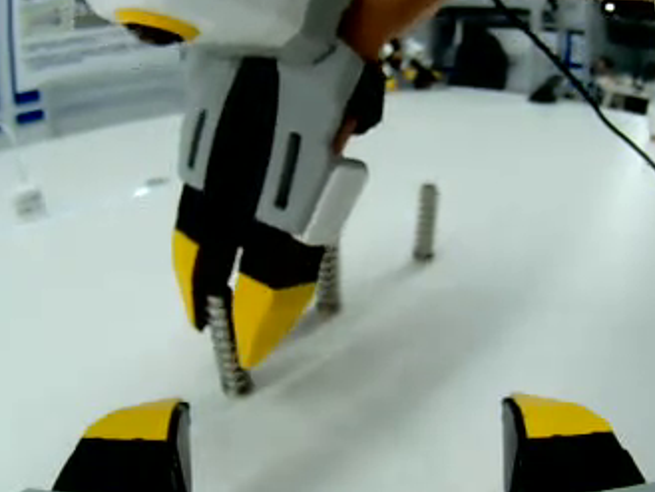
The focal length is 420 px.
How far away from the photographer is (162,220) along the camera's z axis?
389 mm

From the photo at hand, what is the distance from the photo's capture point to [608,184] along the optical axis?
1.598 feet

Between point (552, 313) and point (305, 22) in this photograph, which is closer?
point (305, 22)

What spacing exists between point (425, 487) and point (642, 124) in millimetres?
1342

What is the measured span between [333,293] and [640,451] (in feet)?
0.630

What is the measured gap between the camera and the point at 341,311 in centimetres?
25.9

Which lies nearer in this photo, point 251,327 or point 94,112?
point 251,327

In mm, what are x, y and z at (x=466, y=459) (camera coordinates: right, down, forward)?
(58, 92, 157)

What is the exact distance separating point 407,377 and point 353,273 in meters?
0.108

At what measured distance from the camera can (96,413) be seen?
0.574ft

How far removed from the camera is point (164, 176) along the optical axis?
0.522 metres

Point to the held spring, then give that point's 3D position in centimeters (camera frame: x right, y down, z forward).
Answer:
(225, 351), at (-4.6, 4.8, 18.3)

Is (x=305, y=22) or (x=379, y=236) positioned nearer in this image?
(x=305, y=22)

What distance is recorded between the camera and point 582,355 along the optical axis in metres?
0.206

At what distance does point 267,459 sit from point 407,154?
20.16 inches

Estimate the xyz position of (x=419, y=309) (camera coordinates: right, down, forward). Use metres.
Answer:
(0.057, 0.041, 0.259)

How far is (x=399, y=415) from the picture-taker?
7.21 inches

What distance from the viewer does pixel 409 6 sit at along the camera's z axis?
0.445 ft
